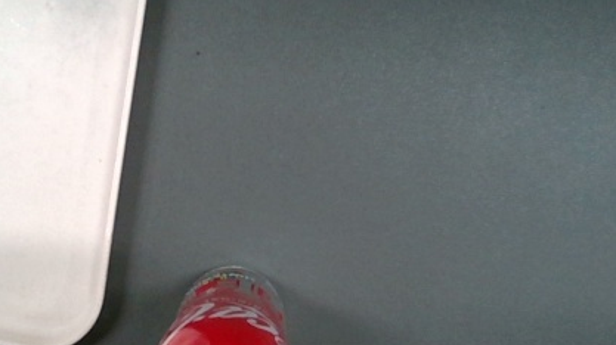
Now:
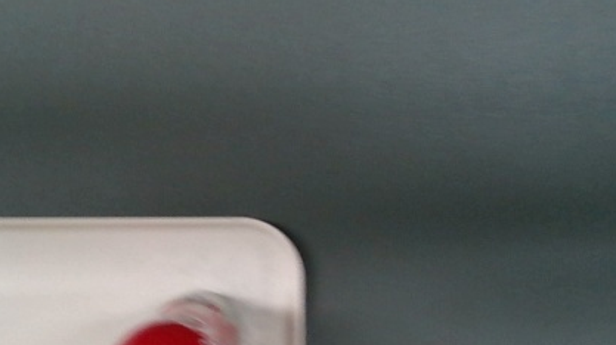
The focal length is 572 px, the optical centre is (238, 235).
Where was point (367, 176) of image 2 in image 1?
out of view
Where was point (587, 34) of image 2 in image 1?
out of view
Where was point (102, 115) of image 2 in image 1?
out of view
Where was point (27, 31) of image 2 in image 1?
out of view
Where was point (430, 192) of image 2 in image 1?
out of view
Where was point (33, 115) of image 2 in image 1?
out of view
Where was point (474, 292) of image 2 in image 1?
out of view
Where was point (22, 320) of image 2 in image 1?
out of view
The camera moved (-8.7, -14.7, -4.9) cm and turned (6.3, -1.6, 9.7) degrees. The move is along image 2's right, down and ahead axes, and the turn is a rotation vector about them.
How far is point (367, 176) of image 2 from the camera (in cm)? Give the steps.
Match in image 1: out of view, so can't triangulate
Estimated depth ≈ 33.7 cm
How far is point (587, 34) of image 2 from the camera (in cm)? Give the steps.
Match in image 1: out of view, so can't triangulate
Estimated depth ≈ 33.2 cm
